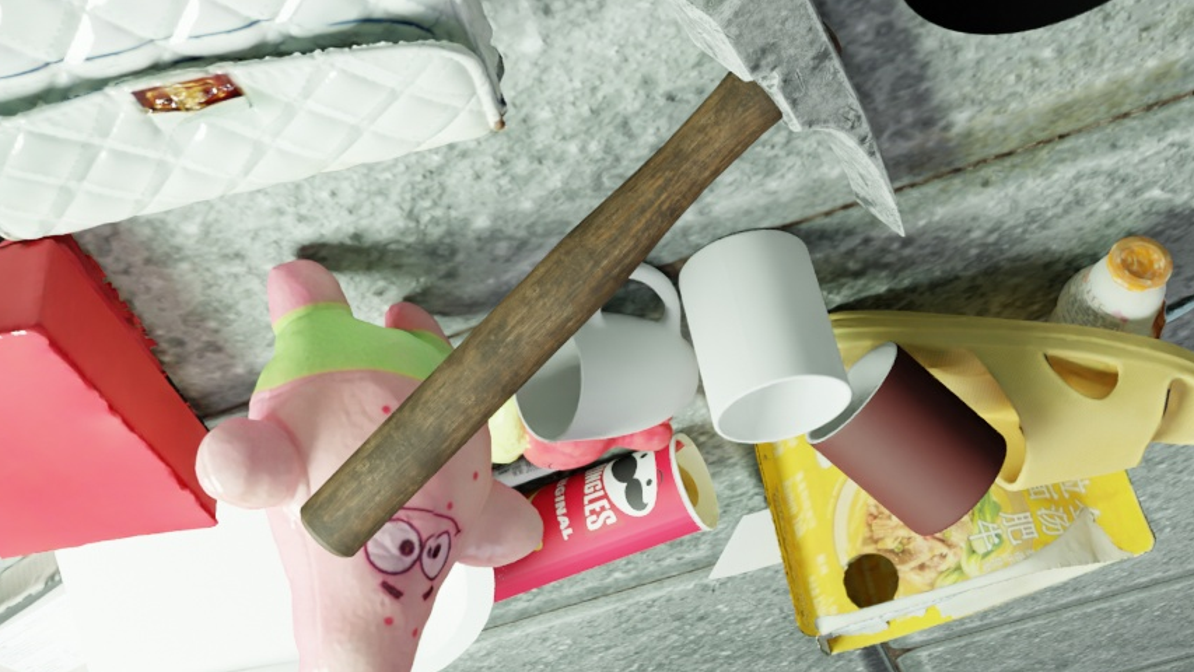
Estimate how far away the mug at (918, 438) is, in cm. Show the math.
Edges: (847, 371), (988, 490)
Physical size: about 10.4 cm
Size in pixels = sqrt((988 - 847)^2 + (490 - 371)^2) = 185 px
Focal length: about 1280 px
Depth = focal length * physical size / size in pixels = 1280 * 10.4 / 185 = 72.0 cm
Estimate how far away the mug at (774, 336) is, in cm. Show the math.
Edges: (736, 233), (788, 439)
Physical size: about 11.7 cm
Size in pixels = sqrt((788 - 736)^2 + (439 - 233)^2) = 212 px
Depth = focal length * physical size / size in pixels = 1280 * 11.7 / 212 = 70.6 cm
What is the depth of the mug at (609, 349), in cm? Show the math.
Edges: (673, 284), (529, 433)
Physical size: about 11.5 cm
Size in pixels = sqrt((673 - 529)^2 + (433 - 284)^2) = 207 px
Depth = focal length * physical size / size in pixels = 1280 * 11.5 / 207 = 71.1 cm
